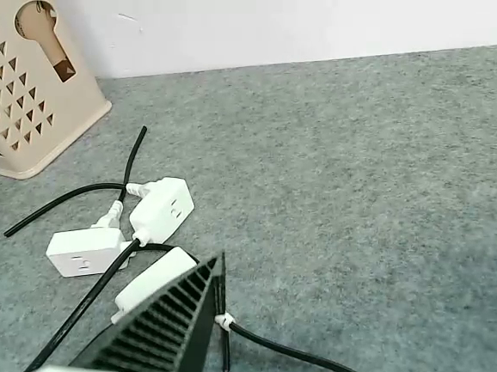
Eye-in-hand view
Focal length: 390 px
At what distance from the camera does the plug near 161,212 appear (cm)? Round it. 27cm
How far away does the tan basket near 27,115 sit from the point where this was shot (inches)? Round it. 15in
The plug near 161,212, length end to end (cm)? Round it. 5cm
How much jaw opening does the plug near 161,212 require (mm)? 32mm
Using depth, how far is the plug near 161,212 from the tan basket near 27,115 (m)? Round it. 0.21m
